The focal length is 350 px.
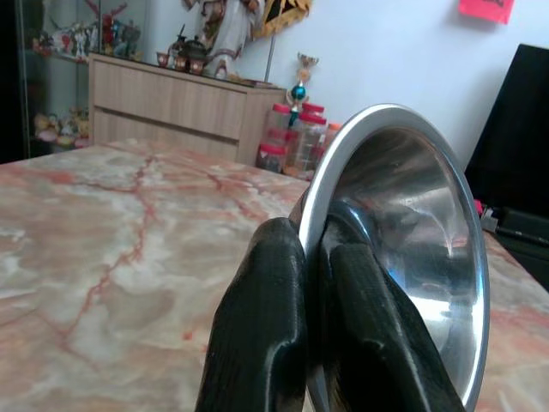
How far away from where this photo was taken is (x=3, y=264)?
1.086ft

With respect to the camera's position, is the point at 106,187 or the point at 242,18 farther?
the point at 242,18

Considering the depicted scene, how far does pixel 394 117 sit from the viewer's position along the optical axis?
0.380 ft

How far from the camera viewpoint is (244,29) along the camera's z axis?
1.40 m

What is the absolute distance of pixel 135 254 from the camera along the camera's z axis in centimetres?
39.4

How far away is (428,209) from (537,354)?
0.34m

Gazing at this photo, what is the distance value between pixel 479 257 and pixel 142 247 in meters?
0.35

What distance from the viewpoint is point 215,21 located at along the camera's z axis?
1.36 metres

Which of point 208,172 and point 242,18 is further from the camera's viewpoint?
point 242,18

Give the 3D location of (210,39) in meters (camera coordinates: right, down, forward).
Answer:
(-0.262, -0.673, 1.380)

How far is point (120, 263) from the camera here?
372 mm

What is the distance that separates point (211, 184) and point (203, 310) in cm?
38.2

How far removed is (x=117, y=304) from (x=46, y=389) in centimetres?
9.2

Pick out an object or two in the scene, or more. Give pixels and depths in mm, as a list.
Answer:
- bowl [403,250]: 172 mm

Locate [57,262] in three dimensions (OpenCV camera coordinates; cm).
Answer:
(-22.2, 5.5, 35.0)

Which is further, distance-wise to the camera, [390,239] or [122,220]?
[122,220]

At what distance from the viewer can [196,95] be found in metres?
1.14

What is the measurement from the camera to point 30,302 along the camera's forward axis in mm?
293
